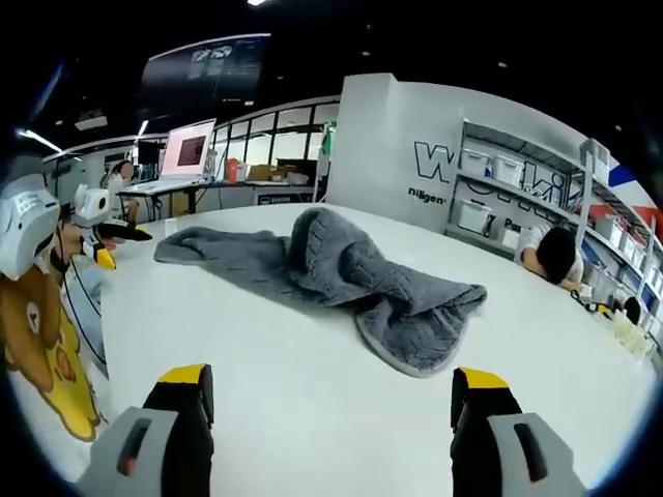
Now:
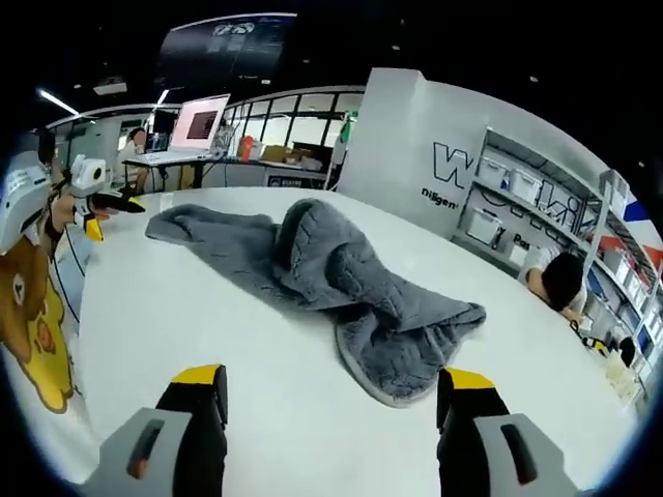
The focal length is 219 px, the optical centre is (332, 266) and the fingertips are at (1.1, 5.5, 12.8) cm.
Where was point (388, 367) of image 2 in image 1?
[408, 345]
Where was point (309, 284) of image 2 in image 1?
[326, 282]
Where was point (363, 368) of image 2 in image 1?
[386, 347]
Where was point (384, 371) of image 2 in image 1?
[406, 347]
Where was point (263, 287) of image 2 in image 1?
[284, 292]
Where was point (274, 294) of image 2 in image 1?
[294, 297]
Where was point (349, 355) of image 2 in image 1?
[373, 338]
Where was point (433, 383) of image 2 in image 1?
[450, 354]
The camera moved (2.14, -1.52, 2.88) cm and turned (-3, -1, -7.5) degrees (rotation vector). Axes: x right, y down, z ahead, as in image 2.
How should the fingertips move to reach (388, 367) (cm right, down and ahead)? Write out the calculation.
In image 1: (408, 345)
Lens distortion: too large to triangulate
Depth ≈ 20.0 cm
Right of the camera ≈ 5.6 cm
Down from the camera ≈ 10.3 cm
From the fingertips = (right, down, depth) − fingertips = (5.6, 10.3, 20.0) − (1.1, 5.5, 12.8) = (4.5, 4.8, 7.2) cm
Between the fingers? no
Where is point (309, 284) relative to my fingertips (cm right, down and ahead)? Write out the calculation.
In image 1: (326, 282)
Lens distortion: small
Corrected for the turn = (326, 282) rotated by (3, 1, 7.5) degrees = (329, 270)
Disparity in x = 329 − 309 = 20 px
Pixels from centre = 329 − 332 = -3 px
Depth = (focal length × move right − pixels from centre × move ahead) ÷ disparity = (219 × 2.14 − (-3) × 2.88) ÷ 20 = (468.66 − (-8.64)) ÷ 20 = 477.3 ÷ 20 = 23.9 cm
Right of the camera = (x − centre x) × depth ÷ focal length = (309 − 332) × 23.9 ÷ 219 = -2.5 cm
Down from the camera = (y − centre y) × depth ÷ focal length = (284 − 266) × 23.9 ÷ 219 = 2.0 cm
From the fingertips = (right, down, depth) − fingertips = (-2.5, 2.0, 23.9) − (1.1, 5.5, 12.8) = (-3.6, -3.5, 11.1) cm
Between the fingers? no
